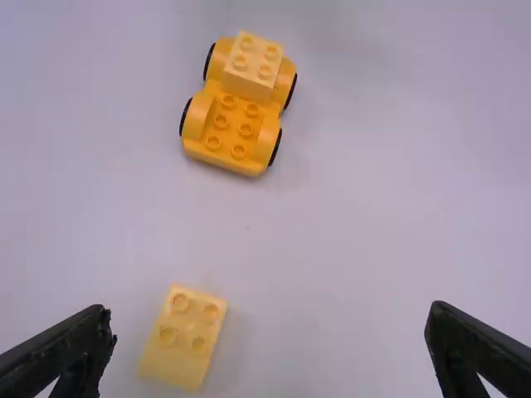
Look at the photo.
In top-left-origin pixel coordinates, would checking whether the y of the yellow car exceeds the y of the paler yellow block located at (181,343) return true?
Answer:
no
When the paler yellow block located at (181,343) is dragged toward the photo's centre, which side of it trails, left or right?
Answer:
left
